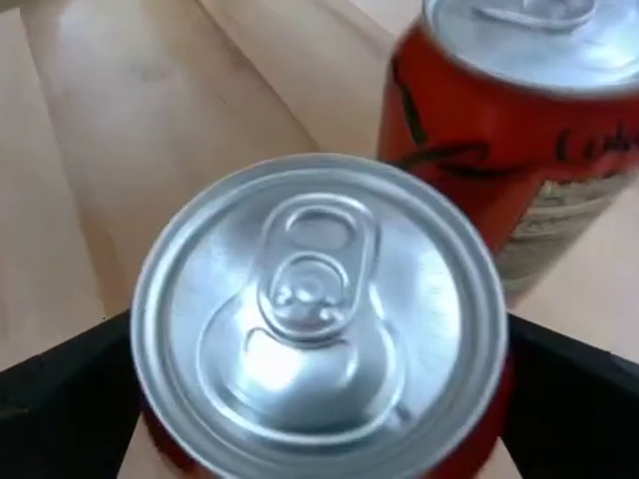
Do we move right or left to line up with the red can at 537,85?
right
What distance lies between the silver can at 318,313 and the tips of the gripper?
~3.8 cm
